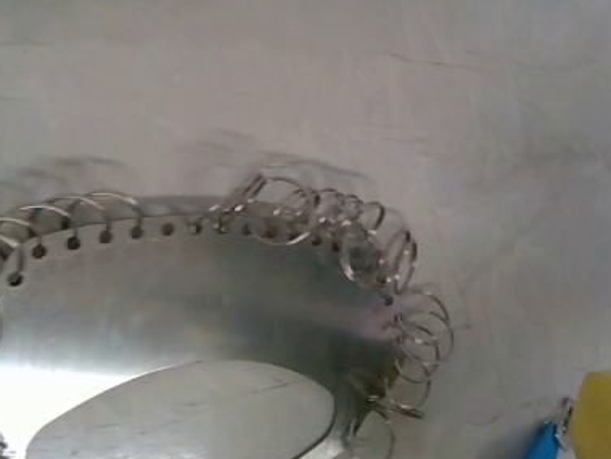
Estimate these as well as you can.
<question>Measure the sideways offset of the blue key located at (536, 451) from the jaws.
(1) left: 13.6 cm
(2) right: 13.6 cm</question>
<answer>2</answer>
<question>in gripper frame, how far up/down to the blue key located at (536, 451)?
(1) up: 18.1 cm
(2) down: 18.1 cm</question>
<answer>2</answer>
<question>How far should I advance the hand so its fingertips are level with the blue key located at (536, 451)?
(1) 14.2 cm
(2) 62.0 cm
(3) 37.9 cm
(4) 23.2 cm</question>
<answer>1</answer>
